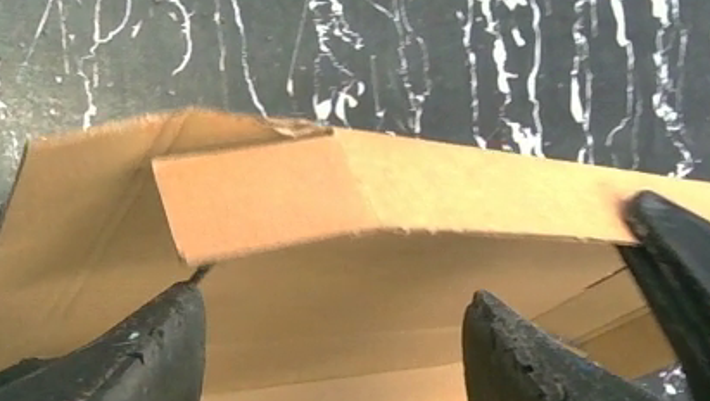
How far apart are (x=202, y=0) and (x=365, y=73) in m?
0.086

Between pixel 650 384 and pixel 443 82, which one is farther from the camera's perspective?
pixel 650 384

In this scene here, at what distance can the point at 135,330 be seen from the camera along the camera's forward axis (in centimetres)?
11.7

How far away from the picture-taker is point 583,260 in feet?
0.869

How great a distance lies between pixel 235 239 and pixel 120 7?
16.9cm

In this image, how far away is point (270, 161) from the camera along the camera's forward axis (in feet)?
0.481

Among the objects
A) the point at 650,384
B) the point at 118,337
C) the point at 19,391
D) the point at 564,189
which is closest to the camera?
the point at 19,391

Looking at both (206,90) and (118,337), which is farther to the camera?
(206,90)

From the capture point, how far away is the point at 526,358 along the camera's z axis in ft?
0.346

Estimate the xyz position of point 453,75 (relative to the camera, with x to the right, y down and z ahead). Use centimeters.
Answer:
(5.0, -6.4, 38.5)

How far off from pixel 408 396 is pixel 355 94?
0.458 ft

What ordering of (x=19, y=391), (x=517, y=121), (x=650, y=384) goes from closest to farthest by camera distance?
1. (x=19, y=391)
2. (x=517, y=121)
3. (x=650, y=384)

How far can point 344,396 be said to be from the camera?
0.316 metres

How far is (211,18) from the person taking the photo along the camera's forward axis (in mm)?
294

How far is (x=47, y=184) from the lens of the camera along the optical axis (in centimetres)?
14.3

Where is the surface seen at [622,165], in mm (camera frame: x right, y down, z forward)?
(174, -23, 489)

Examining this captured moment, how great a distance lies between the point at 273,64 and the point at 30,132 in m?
0.104

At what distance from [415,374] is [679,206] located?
167 millimetres

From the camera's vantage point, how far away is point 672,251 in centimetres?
19.1

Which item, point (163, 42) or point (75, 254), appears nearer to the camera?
point (75, 254)

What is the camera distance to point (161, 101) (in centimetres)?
27.9

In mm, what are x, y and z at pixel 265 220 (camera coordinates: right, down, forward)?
(-17, 4, 137)

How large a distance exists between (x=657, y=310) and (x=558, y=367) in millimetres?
106
